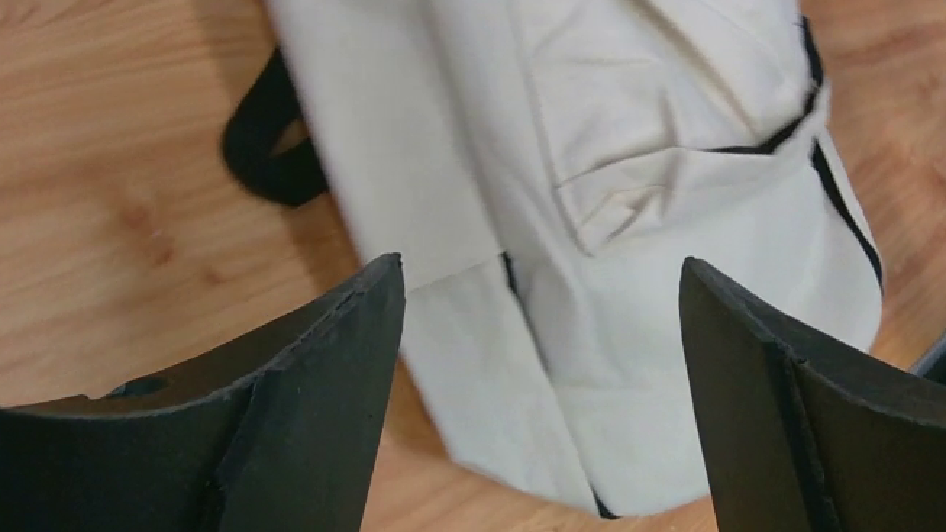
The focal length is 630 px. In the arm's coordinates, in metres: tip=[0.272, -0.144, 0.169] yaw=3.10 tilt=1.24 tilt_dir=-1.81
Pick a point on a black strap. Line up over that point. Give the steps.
Black strap: pixel (280, 177)
Spot straight below the gripper: (364, 320)
Gap right in the picture ≈ -0.043 m
Gap up in the picture ≈ 0.058 m
Picture right, in the arm's axes = (cos(yaw), sin(yaw)) = (cos(3.10), sin(3.10)) = (-0.999, 0.042)
Picture up, in the arm's axes = (-sin(yaw), cos(yaw)) = (-0.042, -0.999)
Move = gap right × picture right + gap up × picture up = -0.043 × (-0.999, 0.042) + 0.058 × (-0.042, -0.999) = (0.041, -0.060) m
Target = tip + move = (0.272, -0.144) + (0.041, -0.060) = (0.313, -0.204) m
Length of the move = √(0.041² + (-0.060)²) = 0.073 m
Lined up to begin with (within 0.02 m)? 0.073 ≥ 0.02, so no
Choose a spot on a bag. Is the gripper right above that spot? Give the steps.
Bag: pixel (532, 0)
Spot straight below the gripper: (364, 320)
Gap right in the picture ≈ 0.027 m
Gap up in the picture ≈ 0.114 m
Picture right, in the arm's axes = (cos(yaw), sin(yaw)) = (cos(3.10), sin(3.10)) = (-0.999, 0.042)
Picture up, in the arm's axes = (-sin(yaw), cos(yaw)) = (-0.042, -0.999)
Move = gap right × picture right + gap up × picture up = 0.027 × (-0.999, 0.042) + 0.114 × (-0.042, -0.999) = (-0.032, -0.113) m
Target = tip + move = (0.272, -0.144) + (-0.032, -0.113) = (0.240, -0.257) m
Length of the move = √((-0.032)² + (-0.113)²) = 0.117 m
Lined up (within 0.02 m)? 0.117 ≥ 0.02, so no
